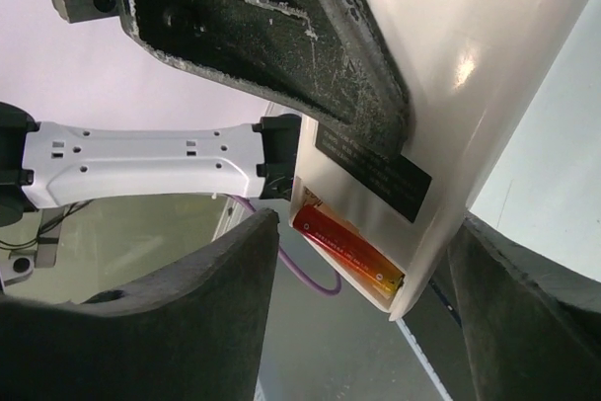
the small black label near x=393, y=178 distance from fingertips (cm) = 4.9
